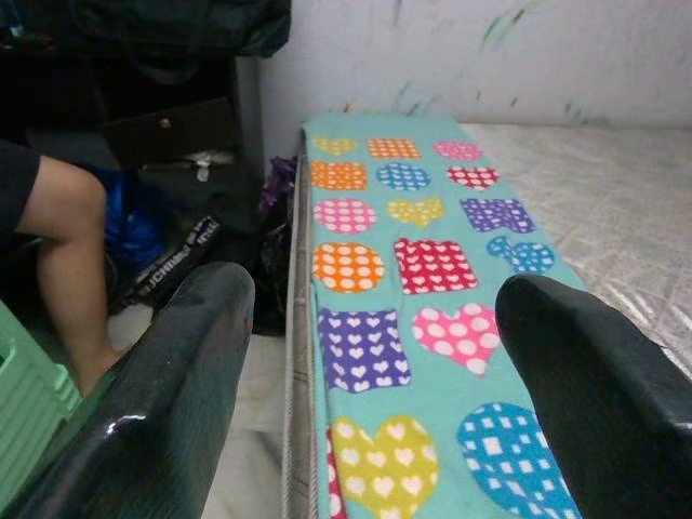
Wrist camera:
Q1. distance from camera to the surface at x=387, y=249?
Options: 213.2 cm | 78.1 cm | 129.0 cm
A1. 78.1 cm

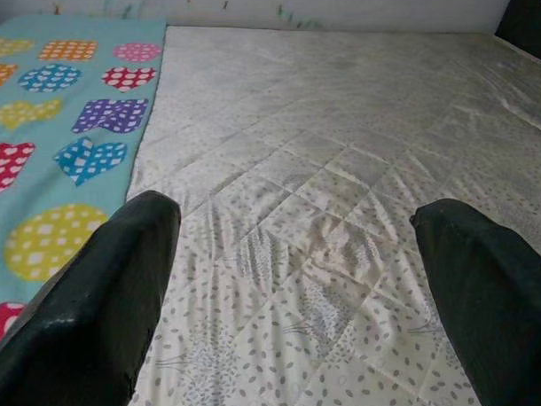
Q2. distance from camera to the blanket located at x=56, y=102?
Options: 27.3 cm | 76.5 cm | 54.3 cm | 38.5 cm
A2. 76.5 cm

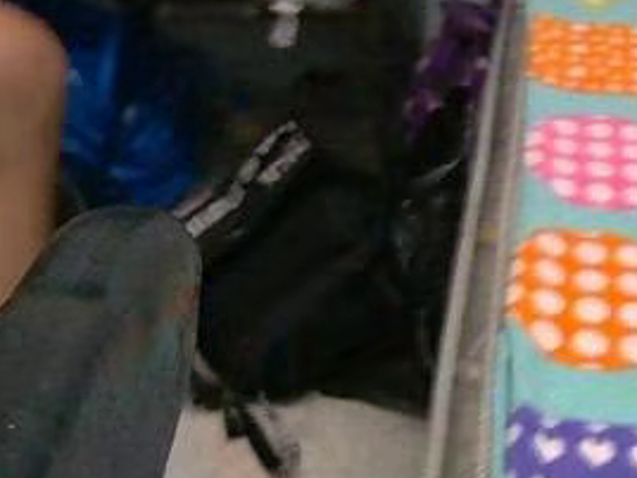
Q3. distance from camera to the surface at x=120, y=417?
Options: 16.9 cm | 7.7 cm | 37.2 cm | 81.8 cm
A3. 7.7 cm

